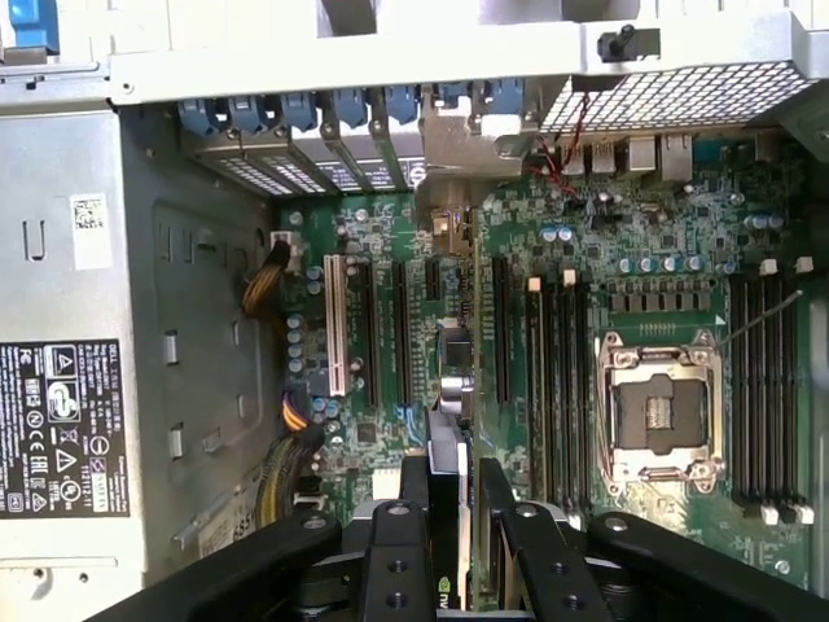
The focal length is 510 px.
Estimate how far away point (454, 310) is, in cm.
31.8
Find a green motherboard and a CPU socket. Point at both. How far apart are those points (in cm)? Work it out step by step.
Green motherboard: at (640, 262), depth ≈ 30.3 cm
CPU socket: at (661, 394), depth ≈ 31.1 cm
Offset in the image plane ≈ 8.1 cm
Depth offset = 31.1 − 30.3 = 0.8 cm
Total distance = √(offset in the image plane² + depth offset²) = √(8.1² + 0.8²) = 8.1 cm
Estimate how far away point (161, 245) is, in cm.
20.2
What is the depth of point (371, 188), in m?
0.31
